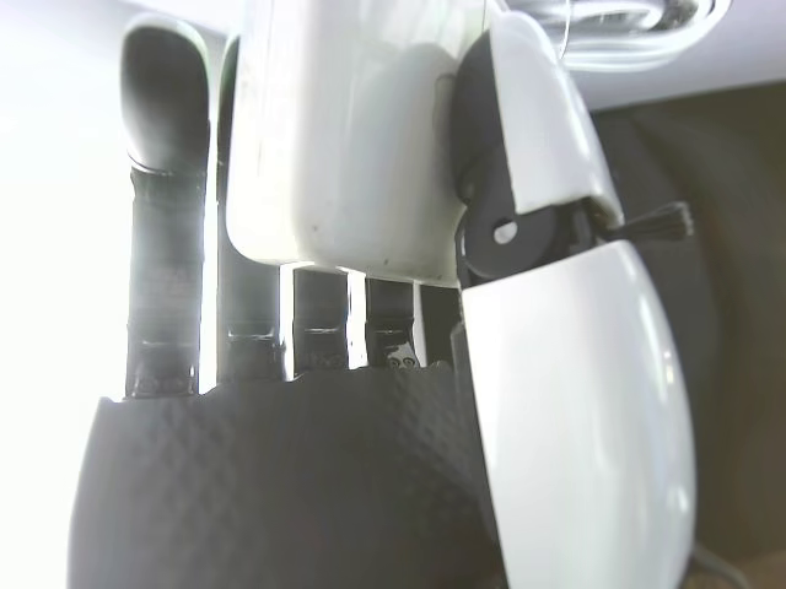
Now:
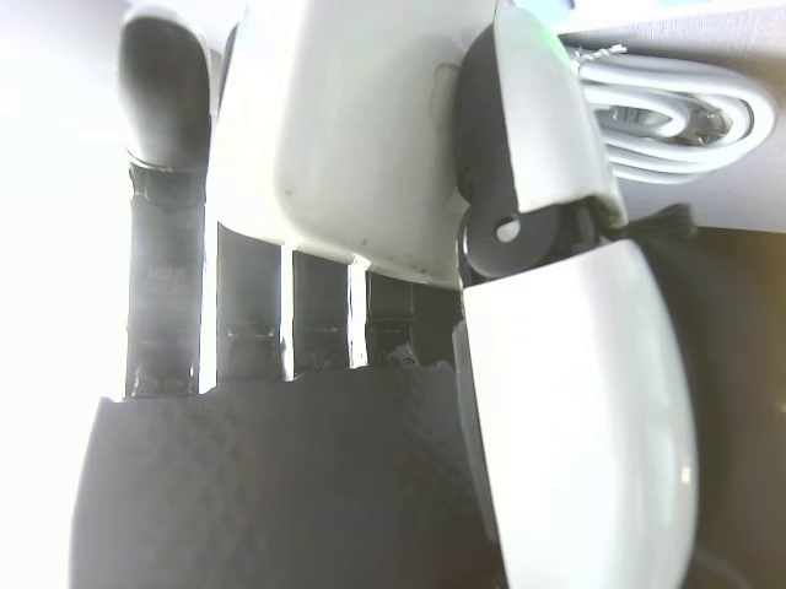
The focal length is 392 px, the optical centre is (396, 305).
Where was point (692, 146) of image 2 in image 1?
[671, 30]
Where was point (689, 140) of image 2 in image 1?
[668, 25]
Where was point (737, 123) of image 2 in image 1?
[704, 3]
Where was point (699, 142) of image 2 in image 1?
[676, 25]
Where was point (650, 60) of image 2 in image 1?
out of view
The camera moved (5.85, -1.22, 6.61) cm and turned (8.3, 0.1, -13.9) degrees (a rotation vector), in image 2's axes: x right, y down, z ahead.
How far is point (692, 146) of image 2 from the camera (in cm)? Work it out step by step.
In image 1: (671, 30)
Lens distortion: too large to triangulate
Estimated depth: about 19.6 cm
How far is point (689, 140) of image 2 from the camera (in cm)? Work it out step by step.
In image 1: (668, 25)
Lens distortion: too large to triangulate
Estimated depth: about 19.8 cm
